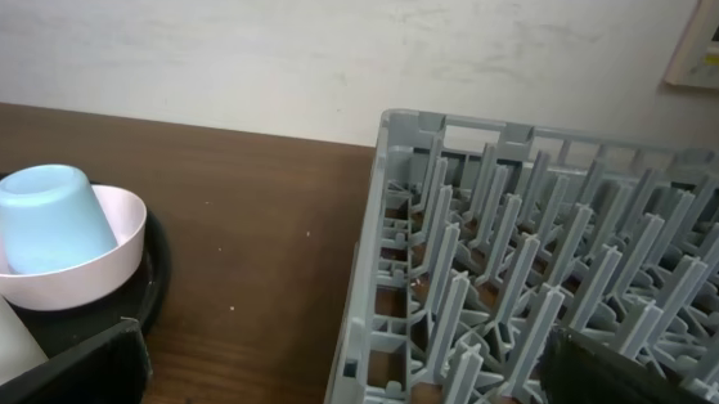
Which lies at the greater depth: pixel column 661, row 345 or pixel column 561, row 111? pixel column 561, row 111
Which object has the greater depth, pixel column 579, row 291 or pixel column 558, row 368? pixel column 579, row 291
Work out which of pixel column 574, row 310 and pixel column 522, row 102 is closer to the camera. pixel column 574, row 310
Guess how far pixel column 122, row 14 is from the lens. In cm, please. 55.5
